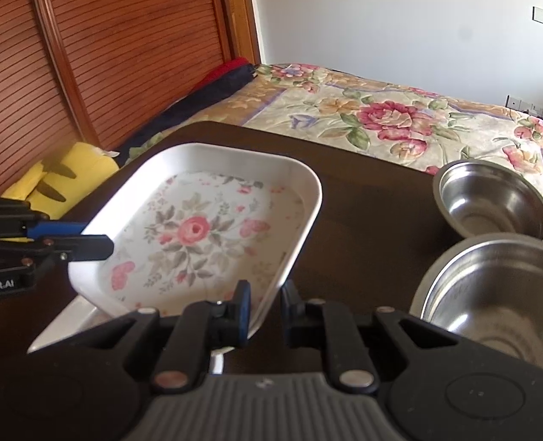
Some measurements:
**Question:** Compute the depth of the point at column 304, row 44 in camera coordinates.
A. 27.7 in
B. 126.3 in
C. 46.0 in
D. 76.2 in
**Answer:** D. 76.2 in

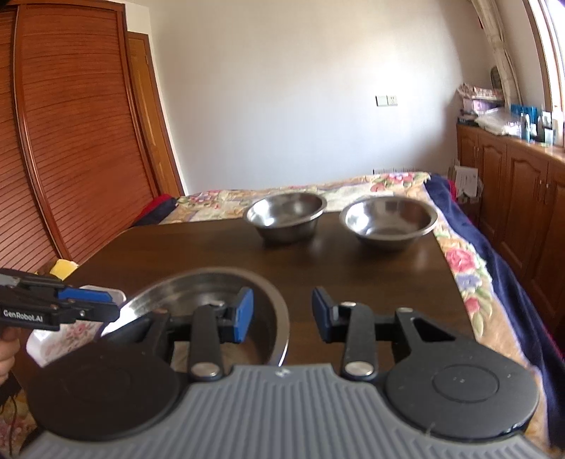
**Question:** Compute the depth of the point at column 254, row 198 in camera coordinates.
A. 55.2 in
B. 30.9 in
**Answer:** A. 55.2 in

